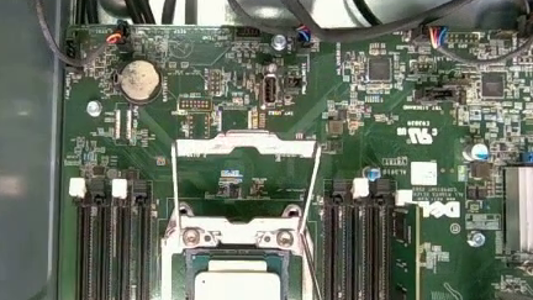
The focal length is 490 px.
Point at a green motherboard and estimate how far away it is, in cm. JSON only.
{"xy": [381, 142], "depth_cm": 24.9}
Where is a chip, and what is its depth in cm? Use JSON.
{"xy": [379, 68], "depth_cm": 25.0}
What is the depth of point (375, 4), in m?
0.27
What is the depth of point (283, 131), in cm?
24.9
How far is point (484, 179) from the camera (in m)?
0.25
